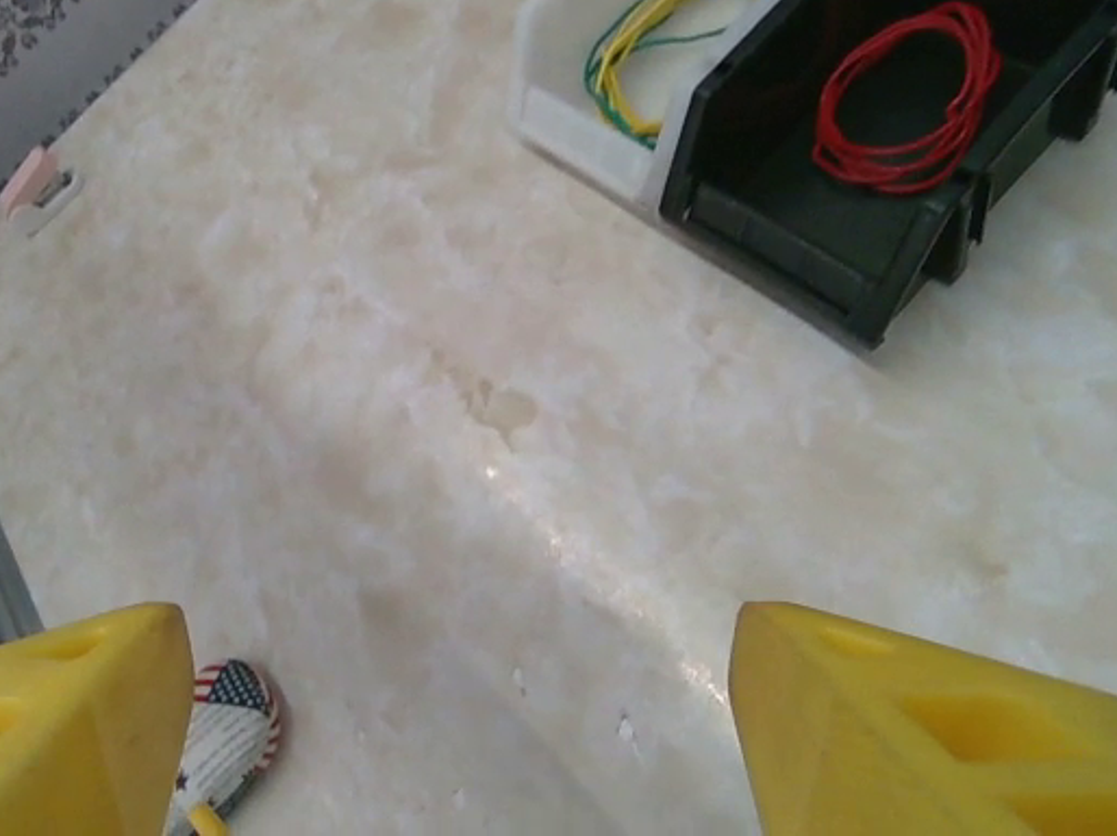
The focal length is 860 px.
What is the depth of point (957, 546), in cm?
33.0
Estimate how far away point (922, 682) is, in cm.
7.2
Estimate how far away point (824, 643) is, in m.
0.079
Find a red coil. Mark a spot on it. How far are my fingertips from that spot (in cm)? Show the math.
Where the fingertips would meet: pixel (462, 646), depth: about 9.3 cm
Red coil: pixel (907, 168), depth: about 39.4 cm
Forward = object depth - fingertip depth = 39.4 - 9.3 = 30.1 cm
Right of the fingertips: about 20.8 cm
Down from the fingertips: about -10.8 cm
Total distance = sqrt(forward^2 + right^2 + down^2) = sqrt(30.1^2 + 20.8^2 + (-10.8)^2) = 38.1 cm
